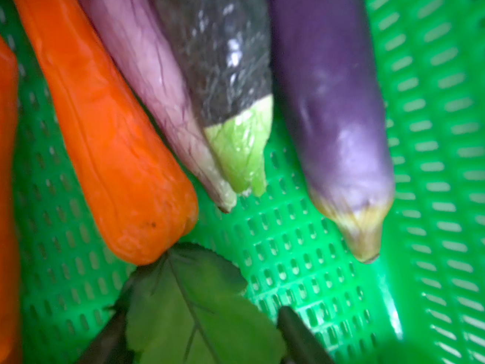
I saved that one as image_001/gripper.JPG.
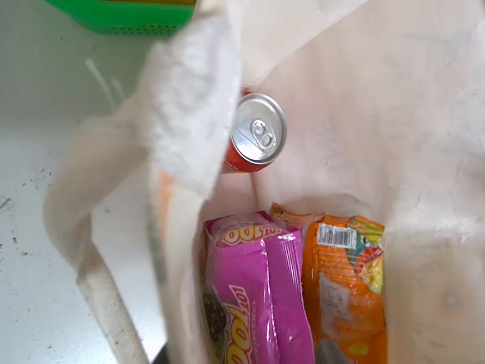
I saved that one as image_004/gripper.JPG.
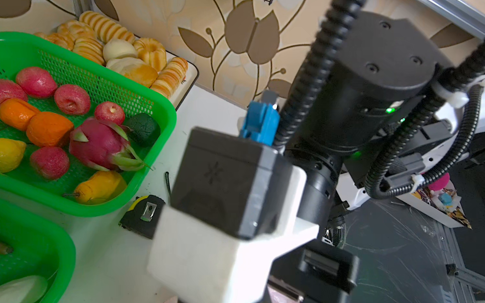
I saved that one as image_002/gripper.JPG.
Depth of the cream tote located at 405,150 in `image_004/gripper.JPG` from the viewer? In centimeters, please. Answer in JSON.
{"result_cm": 21.5}
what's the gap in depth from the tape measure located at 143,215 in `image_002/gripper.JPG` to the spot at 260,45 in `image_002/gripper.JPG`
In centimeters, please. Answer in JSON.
{"result_cm": 19.7}
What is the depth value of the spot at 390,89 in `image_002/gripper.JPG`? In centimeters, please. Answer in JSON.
{"result_cm": 9.8}
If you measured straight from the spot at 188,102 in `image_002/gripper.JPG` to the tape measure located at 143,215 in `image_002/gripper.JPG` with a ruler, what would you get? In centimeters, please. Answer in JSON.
{"result_cm": 32.3}
